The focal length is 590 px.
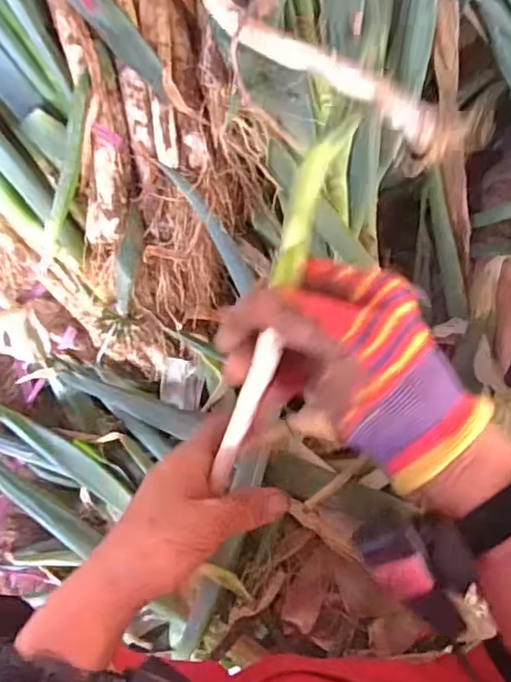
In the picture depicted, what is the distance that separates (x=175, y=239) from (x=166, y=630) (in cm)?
41.0

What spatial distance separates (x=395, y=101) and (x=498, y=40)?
239mm

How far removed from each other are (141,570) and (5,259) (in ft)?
1.571

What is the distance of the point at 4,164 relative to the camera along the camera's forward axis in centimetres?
56.4

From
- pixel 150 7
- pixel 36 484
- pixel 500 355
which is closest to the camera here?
pixel 150 7

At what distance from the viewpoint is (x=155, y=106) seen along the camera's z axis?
53.5 cm

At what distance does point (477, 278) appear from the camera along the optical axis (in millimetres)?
650

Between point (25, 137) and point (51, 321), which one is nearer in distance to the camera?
point (25, 137)

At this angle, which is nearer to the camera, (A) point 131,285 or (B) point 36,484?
(A) point 131,285

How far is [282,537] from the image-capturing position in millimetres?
570

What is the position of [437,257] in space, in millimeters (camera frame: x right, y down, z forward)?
(207, -88, 679)

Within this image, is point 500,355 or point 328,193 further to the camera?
point 500,355

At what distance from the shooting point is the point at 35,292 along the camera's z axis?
0.707m

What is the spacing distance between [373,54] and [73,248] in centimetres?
33.0

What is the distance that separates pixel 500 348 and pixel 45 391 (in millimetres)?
544

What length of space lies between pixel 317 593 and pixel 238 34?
1.613ft

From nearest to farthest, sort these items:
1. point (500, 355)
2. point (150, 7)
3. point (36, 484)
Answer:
point (150, 7), point (500, 355), point (36, 484)

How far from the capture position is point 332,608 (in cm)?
54.7

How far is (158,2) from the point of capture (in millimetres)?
531

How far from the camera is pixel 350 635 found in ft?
1.757

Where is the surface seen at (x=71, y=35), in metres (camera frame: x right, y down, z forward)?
(-0.150, -0.244, 0.521)

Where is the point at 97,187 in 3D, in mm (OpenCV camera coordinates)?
(-138, -129, 541)

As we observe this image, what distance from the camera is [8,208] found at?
0.605 meters
